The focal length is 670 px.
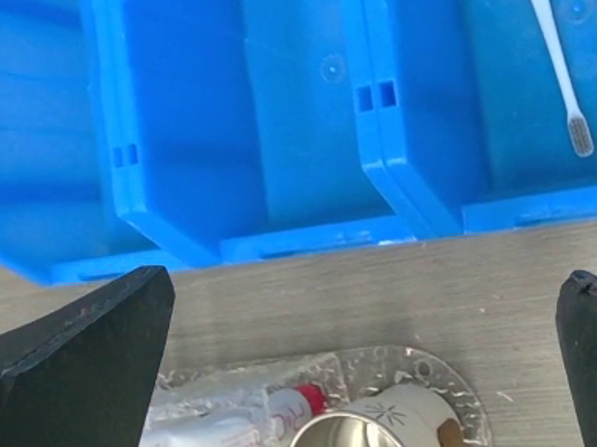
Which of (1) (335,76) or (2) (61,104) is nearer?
(1) (335,76)

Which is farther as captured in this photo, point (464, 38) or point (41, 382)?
point (464, 38)

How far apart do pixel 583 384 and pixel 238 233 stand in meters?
0.314

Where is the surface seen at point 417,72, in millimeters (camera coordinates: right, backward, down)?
(55, -306, -70)

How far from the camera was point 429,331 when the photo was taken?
40.2 cm

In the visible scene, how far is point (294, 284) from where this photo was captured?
45.2 centimetres

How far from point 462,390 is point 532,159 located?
0.141 meters

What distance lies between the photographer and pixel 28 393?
0.312 ft

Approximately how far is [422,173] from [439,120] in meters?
0.040

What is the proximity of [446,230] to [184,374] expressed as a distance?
0.257 m

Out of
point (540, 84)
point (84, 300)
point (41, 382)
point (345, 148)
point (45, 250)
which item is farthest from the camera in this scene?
point (45, 250)

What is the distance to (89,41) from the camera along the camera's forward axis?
541mm

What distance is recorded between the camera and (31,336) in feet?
0.351

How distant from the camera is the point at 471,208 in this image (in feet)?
1.075

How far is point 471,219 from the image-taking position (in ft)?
1.075

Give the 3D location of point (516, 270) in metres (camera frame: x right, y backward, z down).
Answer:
(0.124, -0.372, 0.027)

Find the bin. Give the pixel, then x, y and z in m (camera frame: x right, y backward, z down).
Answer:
(249,56), at (-0.032, -0.460, -0.114)

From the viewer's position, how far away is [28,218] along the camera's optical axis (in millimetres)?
484
